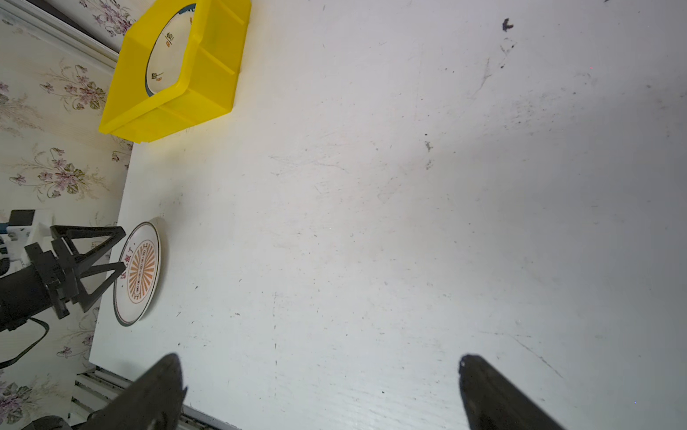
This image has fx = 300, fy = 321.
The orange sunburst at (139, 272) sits 21.4 in from the camera.
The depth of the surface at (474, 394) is 3.5 in.
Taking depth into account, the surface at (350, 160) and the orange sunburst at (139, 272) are 18.9 in apart.
